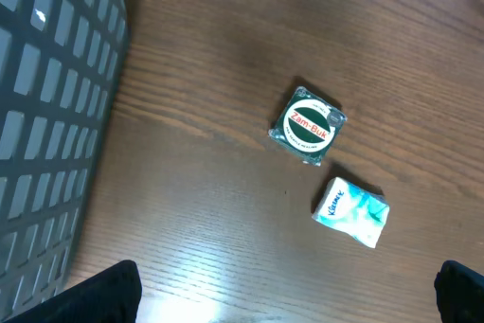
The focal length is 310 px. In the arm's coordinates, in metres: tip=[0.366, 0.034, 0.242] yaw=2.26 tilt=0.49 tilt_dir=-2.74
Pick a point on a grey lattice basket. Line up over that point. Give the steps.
Grey lattice basket: at (54, 41)
Where the gripper would land: (249, 204)
Gap right in the picture ≈ -0.121 m
Gap up in the picture ≈ 0.109 m
Picture right, in the arm's axes = (cos(yaw), sin(yaw)) = (cos(2.26), sin(2.26)) = (-0.636, 0.772)
Picture up, in the arm's axes = (-sin(yaw), cos(yaw)) = (-0.772, -0.636)
Move = gap right * picture right + gap up * picture up = -0.121 * (-0.636, 0.772) + 0.109 * (-0.772, -0.636) = (-0.007, -0.163) m
Goal = tip + move = (0.366, 0.034) + (-0.007, -0.163) = (0.359, -0.129) m
Distance to move = sqrt((-0.007)^2 + (-0.163)^2) = 0.163 m
Lined up before the move (within 0.02 m)? 0.163 >= 0.02, so no
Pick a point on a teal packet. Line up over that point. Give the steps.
Teal packet: at (305, 131)
Where the gripper would land: (249, 204)
Gap right in the picture ≈ 0.056 m
Gap up in the picture ≈ 0.079 m
Picture right, in the arm's axes = (cos(yaw), sin(yaw)) = (cos(2.26), sin(2.26)) = (-0.636, 0.772)
Picture up, in the arm's axes = (-sin(yaw), cos(yaw)) = (-0.772, -0.636)
Move = gap right * picture right + gap up * picture up = 0.056 * (-0.636, 0.772) + 0.079 * (-0.772, -0.636) = (-0.097, -0.007) m
Goal = tip + move = (0.366, 0.034) + (-0.097, -0.007) = (0.269, 0.027) m
Distance to move = sqrt((-0.097)^2 + (-0.007)^2) = 0.097 m
Lined up before the move (within 0.02 m)? 0.097 >= 0.02, so no
